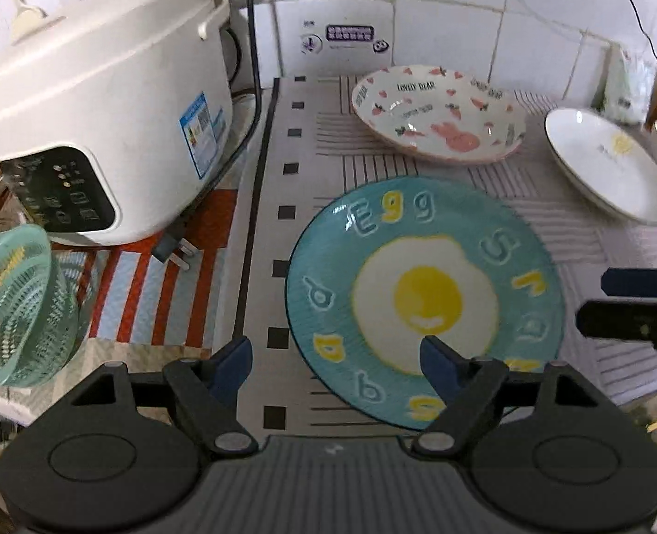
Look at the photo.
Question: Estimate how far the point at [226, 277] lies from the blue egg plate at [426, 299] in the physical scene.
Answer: roughly 15.7 centimeters

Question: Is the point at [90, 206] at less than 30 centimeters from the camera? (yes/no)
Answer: yes

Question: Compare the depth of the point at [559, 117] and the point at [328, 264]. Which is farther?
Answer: the point at [559, 117]

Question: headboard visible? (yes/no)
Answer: no

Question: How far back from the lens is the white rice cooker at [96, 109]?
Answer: roughly 16.8 centimeters

